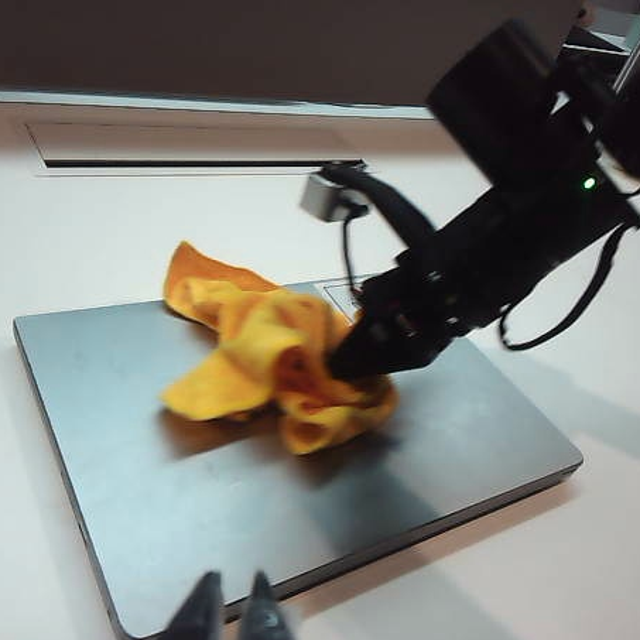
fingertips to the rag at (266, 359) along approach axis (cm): 26.3
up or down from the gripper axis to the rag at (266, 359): down
